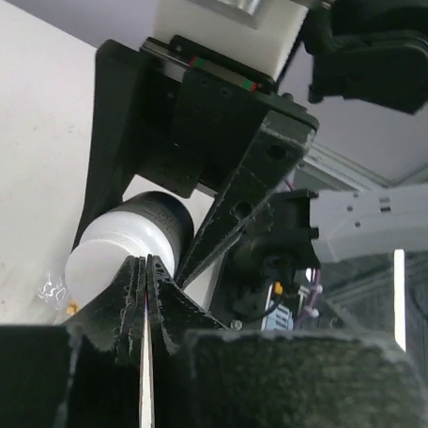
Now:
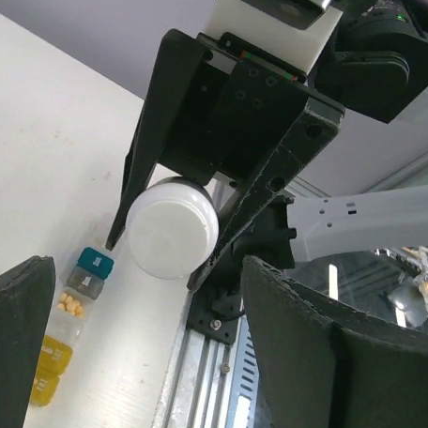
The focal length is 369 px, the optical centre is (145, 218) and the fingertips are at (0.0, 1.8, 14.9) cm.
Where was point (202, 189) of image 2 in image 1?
[170, 209]
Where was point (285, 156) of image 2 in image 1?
[248, 179]
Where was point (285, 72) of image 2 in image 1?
[245, 80]
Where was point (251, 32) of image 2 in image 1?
[202, 34]
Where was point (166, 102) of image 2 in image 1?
[110, 124]
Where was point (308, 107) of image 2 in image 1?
[266, 124]
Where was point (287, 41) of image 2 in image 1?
[245, 42]
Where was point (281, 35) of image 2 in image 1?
[235, 35]
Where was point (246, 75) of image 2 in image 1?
[197, 86]
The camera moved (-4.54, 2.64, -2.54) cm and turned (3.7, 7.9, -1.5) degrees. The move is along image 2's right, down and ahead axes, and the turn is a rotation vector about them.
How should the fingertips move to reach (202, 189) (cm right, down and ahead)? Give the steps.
In image 1: (170, 209)
Lens distortion: small
Corrected for the turn = (170, 209) rotated by (-3.7, -7.9, 1.5) degrees = (119, 233)
Shift in x = 119 - 202 = -83 px
Pixels from centre = 119 - 145 = -26 px
Depth = (focal length · move right - pixels from centre · move ahead) / shift = (369 · (-4.54) - (-26) · (-2.54)) / (-83) = (-1675.26 - 66.04) / (-83) = -1741.3 / (-83) = 21.0 cm
Right of the camera = (x - centre x) · depth / focal length = (202 - 145) · 21.0 / 369 = 3.2 cm
Down from the camera = (y - centre y) · depth / focal length = (189 - 218) · 21.0 / 369 = -1.7 cm
Offset = (right, down, depth) - fingertips = (3.2, -1.7, 21.0) - (0.0, 1.8, 14.9) = (3.2, -3.5, 6.1) cm
Between the fingers? no
